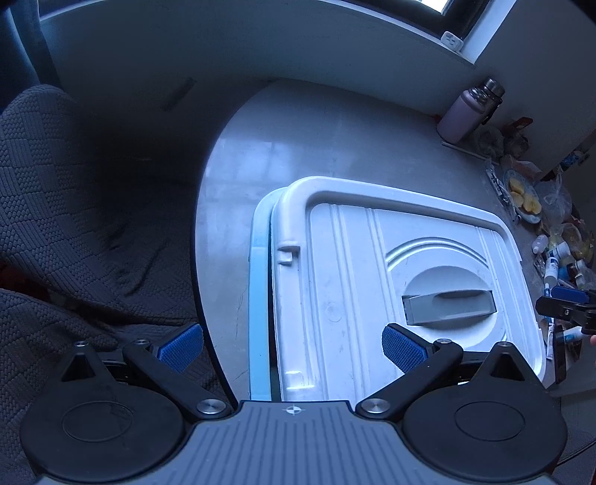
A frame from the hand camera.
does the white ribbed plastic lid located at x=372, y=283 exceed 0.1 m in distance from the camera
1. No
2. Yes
2.
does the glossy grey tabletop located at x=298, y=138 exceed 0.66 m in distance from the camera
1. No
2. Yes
1.
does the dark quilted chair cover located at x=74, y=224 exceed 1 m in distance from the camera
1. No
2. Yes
1.
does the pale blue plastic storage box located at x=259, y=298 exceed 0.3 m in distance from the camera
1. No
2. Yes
1.
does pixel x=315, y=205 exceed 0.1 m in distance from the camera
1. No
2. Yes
2.
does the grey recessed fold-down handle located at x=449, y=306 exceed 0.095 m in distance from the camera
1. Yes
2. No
1.
